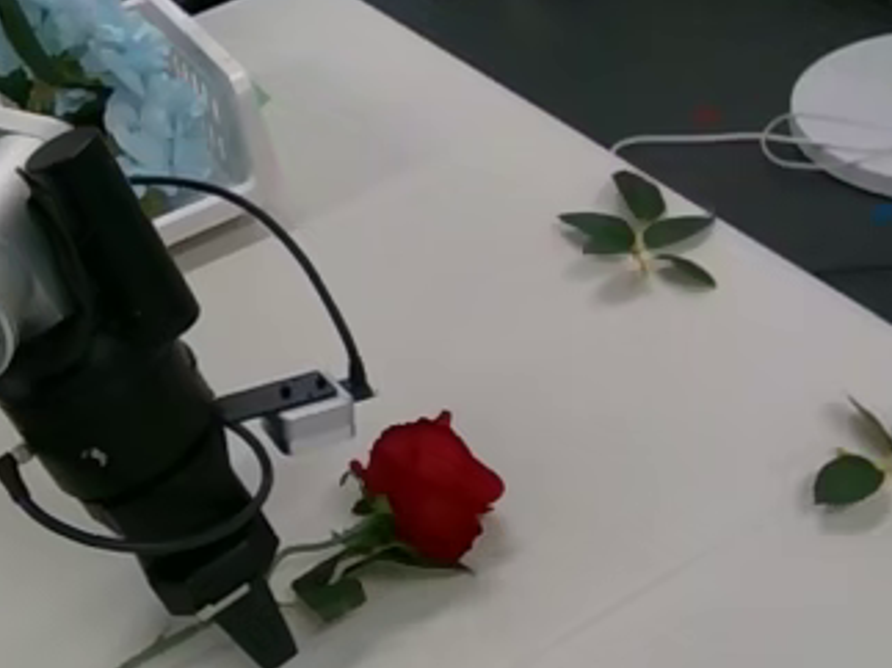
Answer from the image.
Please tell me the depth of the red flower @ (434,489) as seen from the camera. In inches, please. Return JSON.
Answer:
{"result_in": 22.9}
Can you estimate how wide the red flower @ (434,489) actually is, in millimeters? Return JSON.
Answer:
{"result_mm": 75}
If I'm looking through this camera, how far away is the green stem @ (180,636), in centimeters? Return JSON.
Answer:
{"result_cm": 60.0}
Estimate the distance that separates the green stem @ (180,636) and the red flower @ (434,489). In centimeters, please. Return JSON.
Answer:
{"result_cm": 16.3}
